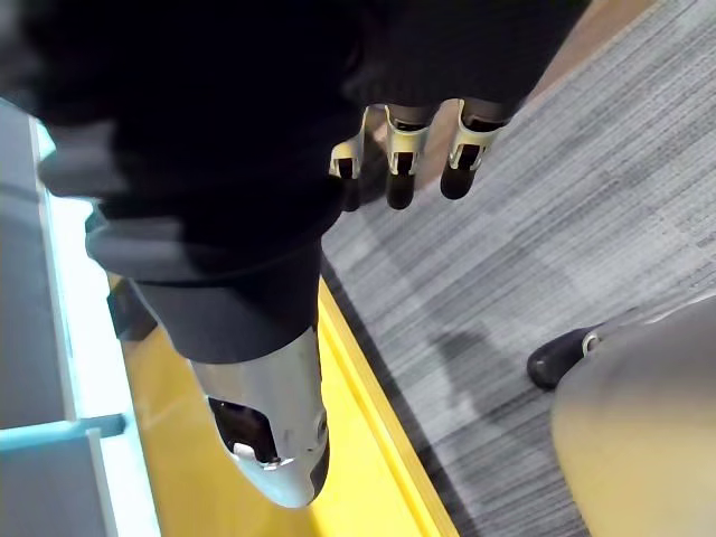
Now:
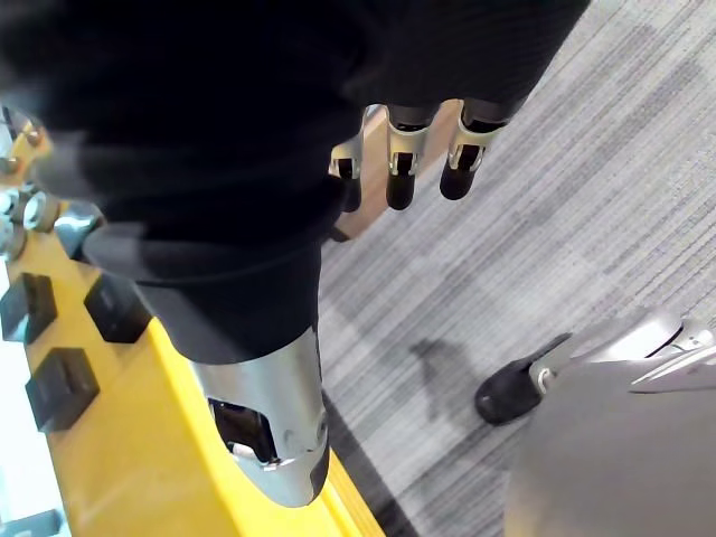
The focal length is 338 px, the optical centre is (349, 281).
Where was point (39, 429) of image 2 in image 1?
[117, 336]
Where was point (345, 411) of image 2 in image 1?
[390, 358]
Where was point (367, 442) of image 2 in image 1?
[409, 390]
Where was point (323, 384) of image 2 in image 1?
[370, 332]
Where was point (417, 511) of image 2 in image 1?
[452, 460]
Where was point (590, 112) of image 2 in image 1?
[706, 65]
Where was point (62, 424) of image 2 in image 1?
[136, 335]
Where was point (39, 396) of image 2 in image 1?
[118, 308]
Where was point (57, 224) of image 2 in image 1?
hidden
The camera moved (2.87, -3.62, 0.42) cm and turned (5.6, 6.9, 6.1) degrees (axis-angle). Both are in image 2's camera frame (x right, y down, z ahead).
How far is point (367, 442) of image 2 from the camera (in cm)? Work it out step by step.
Same point in image 1: (409, 390)
Lens distortion: small
Without the rotation = (409, 390) rotated by (-5.6, -6.9, -6.1) degrees = (382, 421)
Shift in y = 421 − 442 = -21 px
Pixels from centre = 421 − 281 = 140 px
Depth = (focal length × move down − pixels from centre × move ahead) ÷ shift = (338 × (-3.62) − 140 × 0.42) ÷ (-21) = (-1223.56 − 58.8) ÷ (-21) = -1282.36 ÷ (-21) = 61.1 cm
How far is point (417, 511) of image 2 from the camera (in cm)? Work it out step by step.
Same point in image 1: (452, 460)
Lens distortion: small
Without the rotation = (452, 460) rotated by (-5.6, -6.9, -6.1) degrees = (434, 487)
Shift in y = 487 − 511 = -24 px
Pixels from centre = 487 − 281 = 206 px
Depth = (focal length × move down − pixels from centre × move ahead) ÷ shift = (338 × (-3.62) − 206 × 0.42) ÷ (-24) = (-1223.56 − 86.52) ÷ (-24) = -1310.08 ÷ (-24) = 54.6 cm
